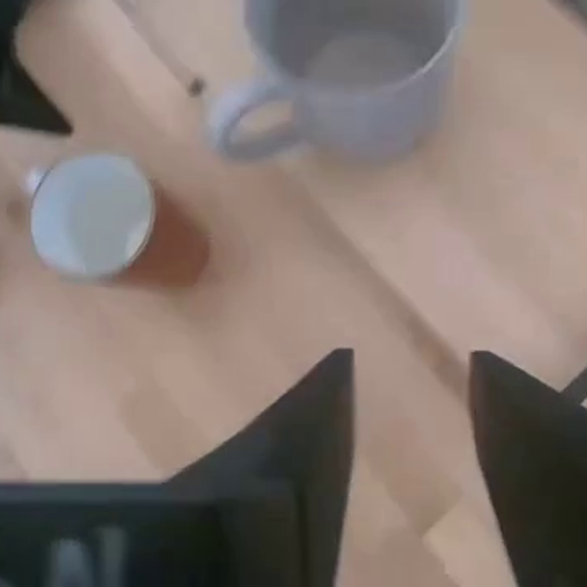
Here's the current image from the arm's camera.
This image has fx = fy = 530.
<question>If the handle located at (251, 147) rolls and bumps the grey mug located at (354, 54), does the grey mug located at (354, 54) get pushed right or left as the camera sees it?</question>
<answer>right</answer>
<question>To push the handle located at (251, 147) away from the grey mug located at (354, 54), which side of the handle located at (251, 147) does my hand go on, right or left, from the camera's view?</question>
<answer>right</answer>
